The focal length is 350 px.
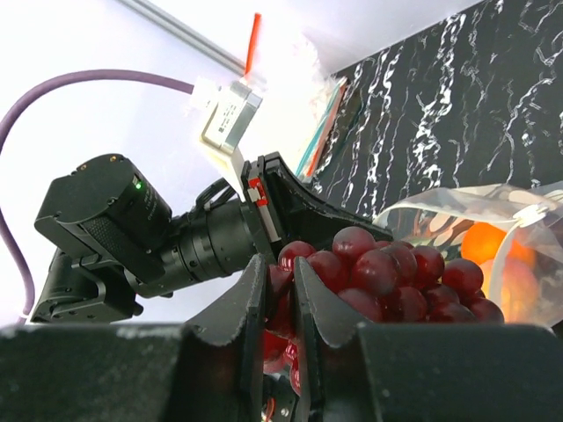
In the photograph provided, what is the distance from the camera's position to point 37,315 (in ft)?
0.849

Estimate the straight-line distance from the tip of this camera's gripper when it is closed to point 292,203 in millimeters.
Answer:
107

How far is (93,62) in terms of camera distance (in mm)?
789

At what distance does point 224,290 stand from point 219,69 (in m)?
0.621

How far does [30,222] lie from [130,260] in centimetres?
67.7

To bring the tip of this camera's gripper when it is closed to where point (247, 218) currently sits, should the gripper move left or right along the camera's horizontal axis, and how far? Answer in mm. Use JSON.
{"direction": "left", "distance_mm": 23}

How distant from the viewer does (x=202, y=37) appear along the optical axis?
0.904 m

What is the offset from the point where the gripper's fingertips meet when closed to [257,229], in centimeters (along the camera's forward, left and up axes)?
(8.6, 1.7, 0.9)

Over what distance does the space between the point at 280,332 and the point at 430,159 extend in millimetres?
524

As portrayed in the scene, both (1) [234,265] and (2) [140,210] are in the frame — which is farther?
(1) [234,265]

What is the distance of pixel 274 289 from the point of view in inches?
5.03

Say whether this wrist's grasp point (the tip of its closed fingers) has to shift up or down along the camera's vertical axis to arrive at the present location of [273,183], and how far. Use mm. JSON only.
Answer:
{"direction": "up", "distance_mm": 41}

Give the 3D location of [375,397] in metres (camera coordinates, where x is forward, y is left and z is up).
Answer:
(0.030, -0.008, -0.016)

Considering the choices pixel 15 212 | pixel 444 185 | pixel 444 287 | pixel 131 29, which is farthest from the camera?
pixel 131 29

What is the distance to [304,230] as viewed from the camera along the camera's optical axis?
10.37 inches

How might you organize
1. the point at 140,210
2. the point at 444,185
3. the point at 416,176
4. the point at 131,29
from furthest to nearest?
the point at 131,29, the point at 416,176, the point at 444,185, the point at 140,210

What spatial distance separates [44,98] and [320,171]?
63.1cm

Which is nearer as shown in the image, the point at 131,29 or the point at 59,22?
the point at 59,22

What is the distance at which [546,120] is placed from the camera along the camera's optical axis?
17.48 inches

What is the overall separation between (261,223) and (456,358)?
205 millimetres

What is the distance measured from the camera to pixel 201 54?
3.035 ft

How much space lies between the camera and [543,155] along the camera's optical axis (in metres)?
0.434

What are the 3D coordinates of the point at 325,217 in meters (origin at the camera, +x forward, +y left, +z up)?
(0.258, -0.030, -0.002)

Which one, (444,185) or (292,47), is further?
(292,47)

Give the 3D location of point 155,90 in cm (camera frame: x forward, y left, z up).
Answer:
(86.6, 32.8, 31.3)

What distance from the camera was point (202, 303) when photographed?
3.121 feet

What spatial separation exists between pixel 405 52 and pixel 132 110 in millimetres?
643
